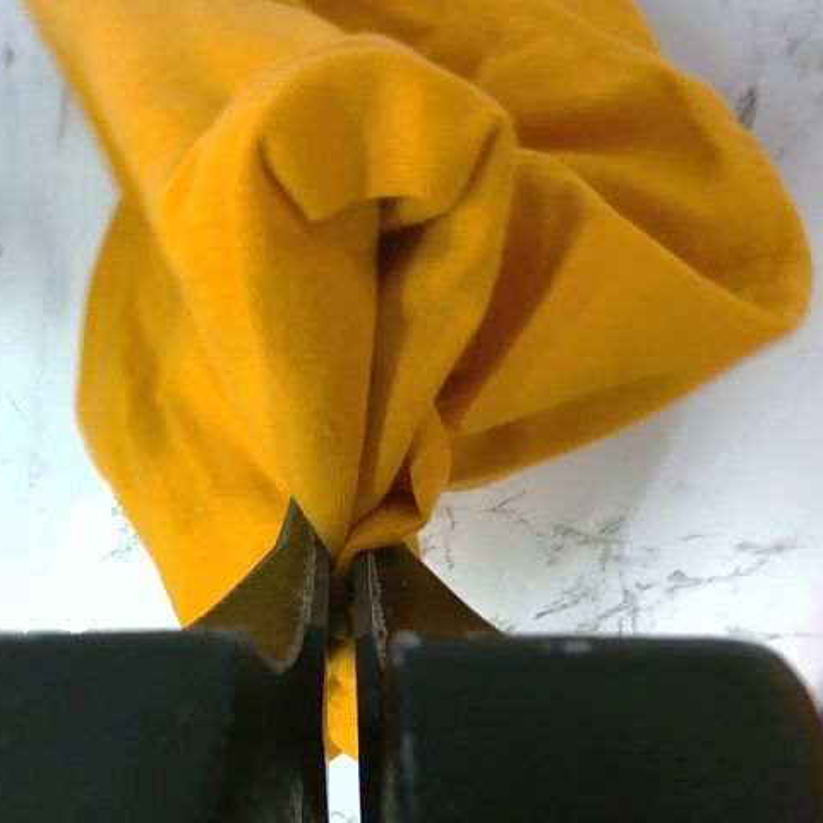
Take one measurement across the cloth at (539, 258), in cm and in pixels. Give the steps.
Actual size ≈ 24.7 cm
Endpoints: (87, 313), (801, 227)
Size in the image = √((801 - 87)² + (313 - 227)²) = 719 px
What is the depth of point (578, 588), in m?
0.250
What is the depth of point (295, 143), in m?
0.097
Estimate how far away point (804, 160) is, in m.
0.189
